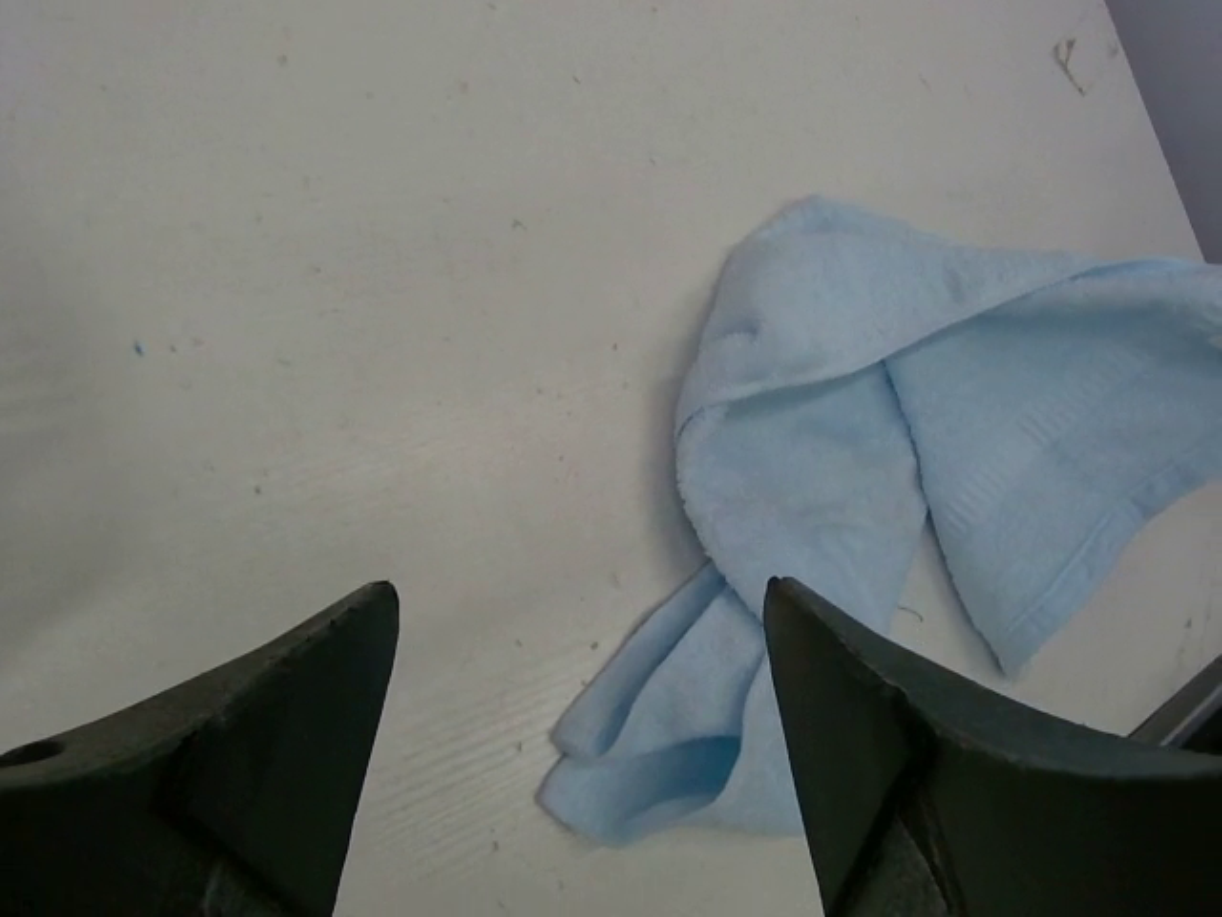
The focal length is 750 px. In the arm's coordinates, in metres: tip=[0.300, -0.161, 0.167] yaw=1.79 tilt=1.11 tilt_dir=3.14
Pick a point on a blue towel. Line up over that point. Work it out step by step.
Blue towel: pixel (860, 440)
Spot straight below the gripper: (433, 608)
Error right in the image ≈ 0.222 m
Error up in the image ≈ 0.091 m
Image right, in the arm's axes = (cos(yaw), sin(yaw)) = (cos(1.79), sin(1.79)) = (-0.217, 0.976)
Image up, in the arm's axes = (-sin(yaw), cos(yaw)) = (-0.976, -0.217)
Move = error right · image right + error up · image up = 0.222 · (-0.217, 0.976) + 0.091 · (-0.976, -0.217) = (-0.137, 0.197) m
Goal = tip + move = (0.300, -0.161) + (-0.137, 0.197) = (0.163, 0.036) m
Distance to move = √((-0.137)² + 0.197²) = 0.240 m
Lined up before moving (within 0.02 m)? 0.240 ≥ 0.02, so no
